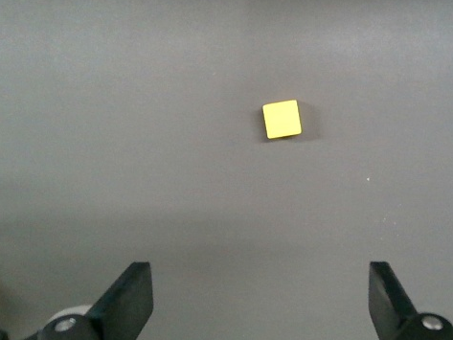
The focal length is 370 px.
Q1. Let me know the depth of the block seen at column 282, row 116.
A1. 0.544 meters

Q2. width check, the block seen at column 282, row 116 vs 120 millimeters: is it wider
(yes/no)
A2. No

